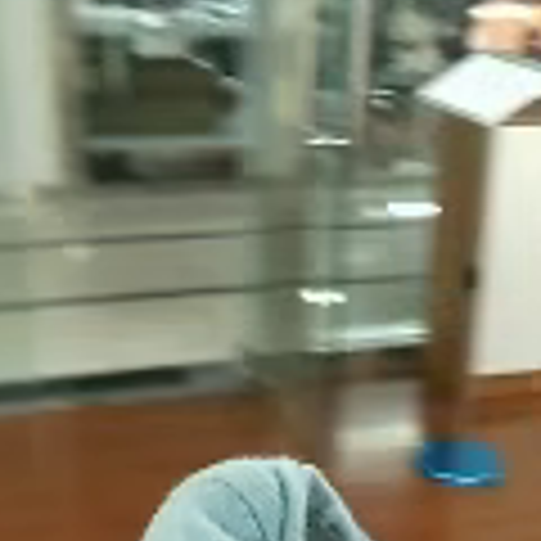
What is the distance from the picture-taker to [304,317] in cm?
216.0

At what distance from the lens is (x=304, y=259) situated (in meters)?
2.16

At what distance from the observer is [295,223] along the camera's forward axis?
7.049 ft

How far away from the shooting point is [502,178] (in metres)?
2.10

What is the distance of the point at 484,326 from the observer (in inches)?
86.63

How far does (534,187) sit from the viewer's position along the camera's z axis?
2.14 metres
